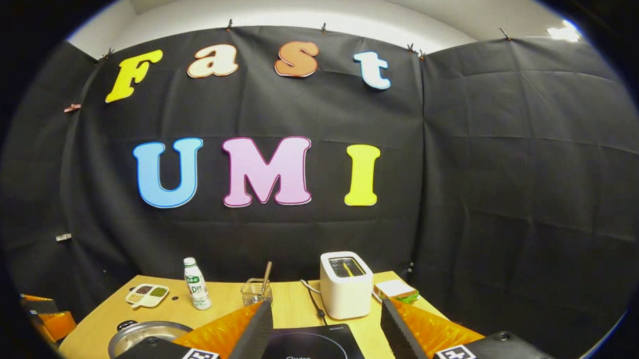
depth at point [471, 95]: 37.5 in
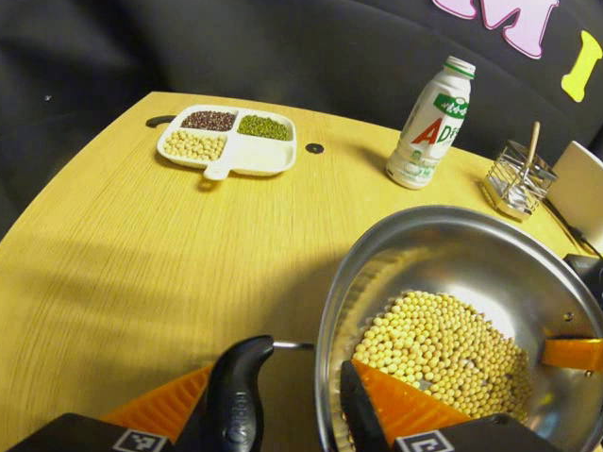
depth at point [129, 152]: 11.9 in
